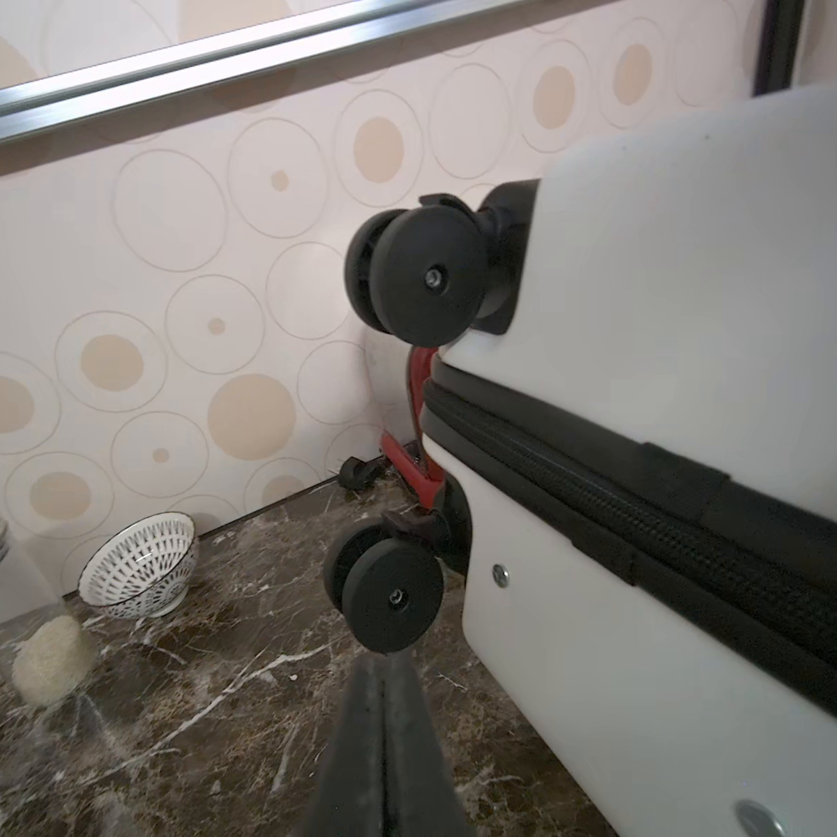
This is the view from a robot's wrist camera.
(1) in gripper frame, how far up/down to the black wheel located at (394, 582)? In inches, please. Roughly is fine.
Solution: Down by 4 in.
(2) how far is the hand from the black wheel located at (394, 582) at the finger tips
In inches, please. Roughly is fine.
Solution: Roughly 6 in.
